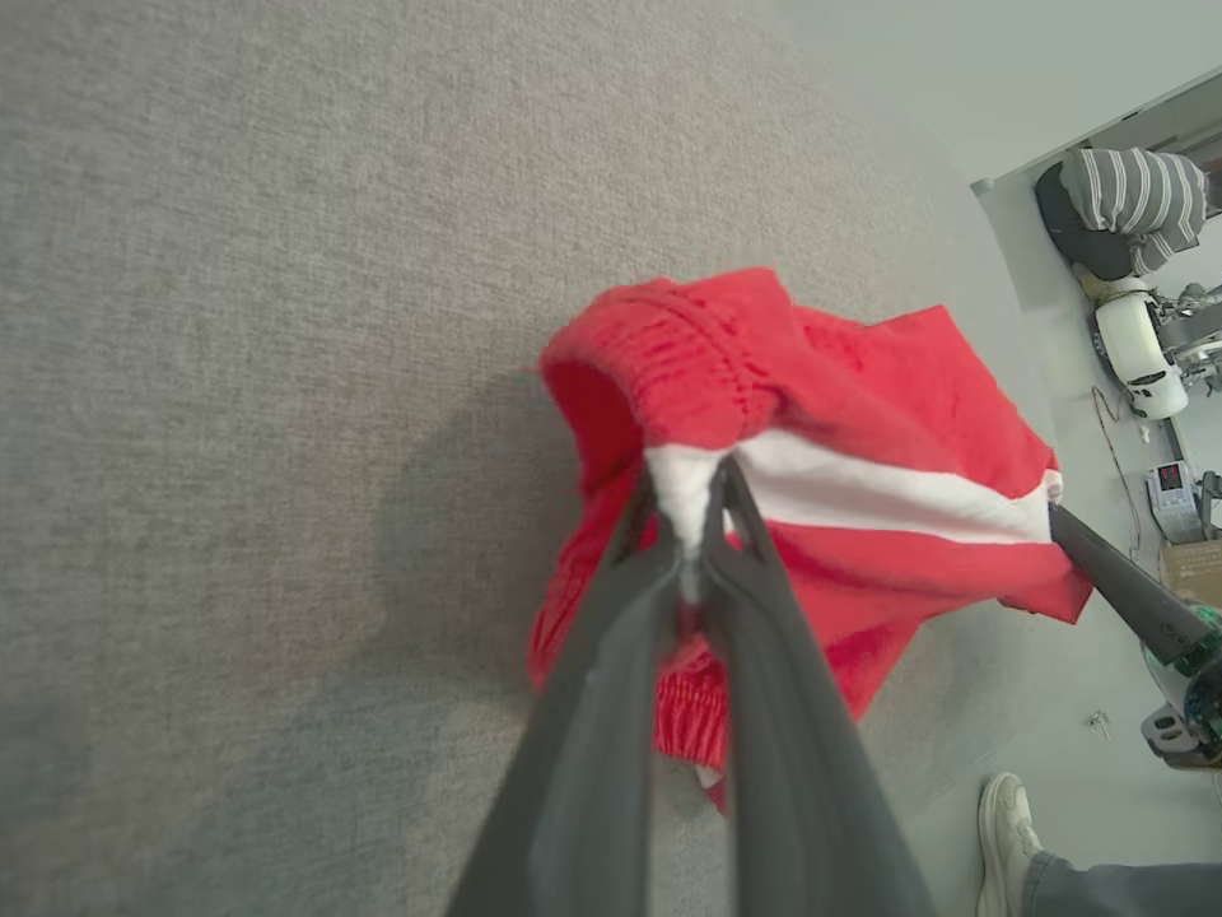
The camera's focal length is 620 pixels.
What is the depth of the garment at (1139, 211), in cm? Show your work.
Real span ≈ 44.1 cm
Edges: (1078, 211), (1206, 211)
Apparent span = 1206 − 1078 = 128 px
Depth = focal length × real span ÷ apparent span = 620 × 44.1 ÷ 128 = 213.6 cm
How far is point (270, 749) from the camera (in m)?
0.111
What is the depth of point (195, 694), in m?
0.104
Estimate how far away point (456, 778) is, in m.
0.133
